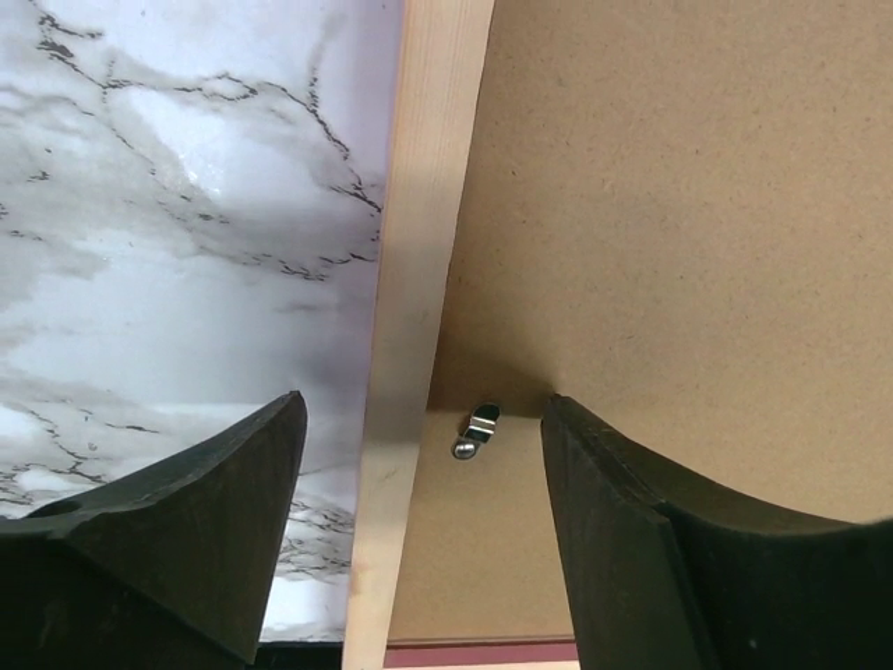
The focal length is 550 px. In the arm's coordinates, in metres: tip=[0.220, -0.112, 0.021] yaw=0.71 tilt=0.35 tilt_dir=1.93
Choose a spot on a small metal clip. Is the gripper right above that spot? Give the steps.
Small metal clip: pixel (479, 432)
Spot straight below the gripper: (426, 410)
Offset right in the picture ~ 0.014 m
Offset up in the picture ~ -0.011 m
Picture right, in the arm's axes = (cos(yaw), sin(yaw)) = (cos(0.71), sin(0.71)) = (0.758, 0.652)
Picture up, in the arm's axes = (-sin(yaw), cos(yaw)) = (-0.652, 0.758)
Move = offset right * picture right + offset up * picture up = 0.014 * (0.758, 0.652) + (-0.011) * (-0.652, 0.758) = (0.018, 0.001) m
New position = tip + move = (0.220, -0.112) + (0.018, 0.001) = (0.238, -0.111) m
Distance to move = sqrt(0.018**2 + 0.001**2) = 0.018 m
Lined up (within 0.02 m)? 0.018 < 0.02, so yes
